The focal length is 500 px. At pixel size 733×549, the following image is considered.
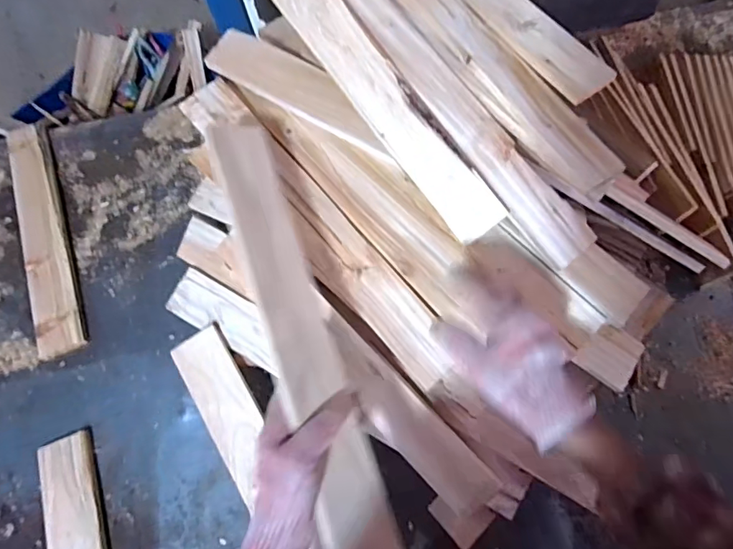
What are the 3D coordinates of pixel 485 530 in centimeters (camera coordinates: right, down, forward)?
(15.3, 32.4, 65.2)

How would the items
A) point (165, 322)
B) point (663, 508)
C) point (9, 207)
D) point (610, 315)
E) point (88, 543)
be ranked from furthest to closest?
point (9, 207) → point (165, 322) → point (88, 543) → point (610, 315) → point (663, 508)

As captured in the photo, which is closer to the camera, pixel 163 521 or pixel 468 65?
pixel 468 65

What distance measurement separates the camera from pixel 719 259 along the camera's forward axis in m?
0.678

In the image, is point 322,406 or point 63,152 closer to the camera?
point 322,406

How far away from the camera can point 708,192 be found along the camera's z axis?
0.735 m

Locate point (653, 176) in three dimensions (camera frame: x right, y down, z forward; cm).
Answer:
(44.6, -15.3, 74.1)

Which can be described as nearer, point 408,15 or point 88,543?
point 408,15

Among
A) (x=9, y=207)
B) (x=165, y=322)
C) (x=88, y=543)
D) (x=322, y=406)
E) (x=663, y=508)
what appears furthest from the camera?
(x=9, y=207)

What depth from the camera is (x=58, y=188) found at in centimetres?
90.7

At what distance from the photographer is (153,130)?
0.943 metres

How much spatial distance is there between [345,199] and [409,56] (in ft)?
0.643

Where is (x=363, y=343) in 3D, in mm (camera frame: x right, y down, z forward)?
(-2, 88, 651)

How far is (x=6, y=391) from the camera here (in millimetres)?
799

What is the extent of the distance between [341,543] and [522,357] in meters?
0.227

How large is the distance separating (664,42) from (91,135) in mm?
1123

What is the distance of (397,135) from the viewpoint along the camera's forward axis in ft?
1.910

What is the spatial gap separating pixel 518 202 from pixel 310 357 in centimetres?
29.7

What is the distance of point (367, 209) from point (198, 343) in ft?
0.992

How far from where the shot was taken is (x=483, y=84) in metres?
0.606

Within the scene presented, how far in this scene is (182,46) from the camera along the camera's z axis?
1280mm

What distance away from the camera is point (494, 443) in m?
0.641

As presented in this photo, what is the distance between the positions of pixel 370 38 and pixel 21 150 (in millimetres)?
716
